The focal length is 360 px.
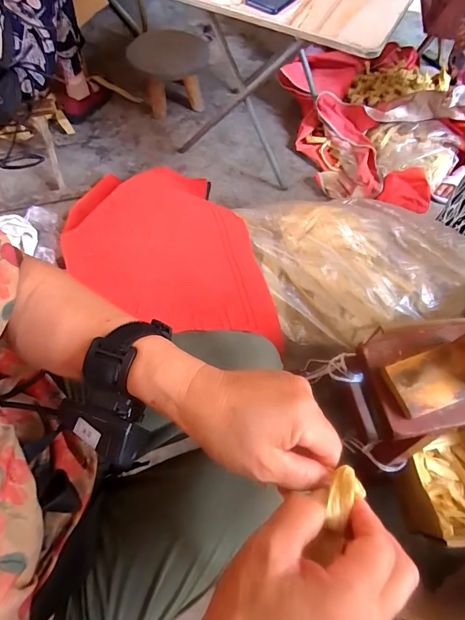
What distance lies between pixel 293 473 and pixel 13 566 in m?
0.185

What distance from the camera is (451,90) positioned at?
38.70 inches

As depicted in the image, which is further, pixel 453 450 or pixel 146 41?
pixel 146 41

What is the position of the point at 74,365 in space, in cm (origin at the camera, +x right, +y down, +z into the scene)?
(-12.0, 4.2, 27.7)

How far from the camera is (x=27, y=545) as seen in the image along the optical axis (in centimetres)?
25.1

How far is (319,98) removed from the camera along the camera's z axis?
1163 mm

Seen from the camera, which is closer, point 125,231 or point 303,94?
point 125,231

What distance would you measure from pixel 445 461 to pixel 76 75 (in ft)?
4.610

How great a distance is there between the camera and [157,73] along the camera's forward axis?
1109 mm

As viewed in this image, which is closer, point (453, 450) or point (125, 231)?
point (453, 450)

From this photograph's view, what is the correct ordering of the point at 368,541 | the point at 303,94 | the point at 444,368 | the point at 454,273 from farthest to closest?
1. the point at 303,94
2. the point at 454,273
3. the point at 444,368
4. the point at 368,541

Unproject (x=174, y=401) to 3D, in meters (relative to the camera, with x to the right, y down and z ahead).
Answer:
(-0.038, 0.060, 0.241)

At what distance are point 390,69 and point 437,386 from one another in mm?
1292

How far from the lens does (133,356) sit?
10.07 inches

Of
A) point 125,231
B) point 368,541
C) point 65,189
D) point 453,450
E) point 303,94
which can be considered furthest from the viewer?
point 303,94

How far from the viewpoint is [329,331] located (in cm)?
83.4

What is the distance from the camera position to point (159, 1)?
1528 millimetres

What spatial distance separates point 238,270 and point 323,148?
65.4 cm

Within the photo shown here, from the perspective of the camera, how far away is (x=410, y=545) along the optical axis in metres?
0.779

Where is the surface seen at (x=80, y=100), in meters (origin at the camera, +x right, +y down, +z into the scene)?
(-0.501, -0.690, 1.165)

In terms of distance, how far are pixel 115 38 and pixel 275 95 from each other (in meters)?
0.680

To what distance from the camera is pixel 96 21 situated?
53.15 inches

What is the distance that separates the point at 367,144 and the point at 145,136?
2.373ft
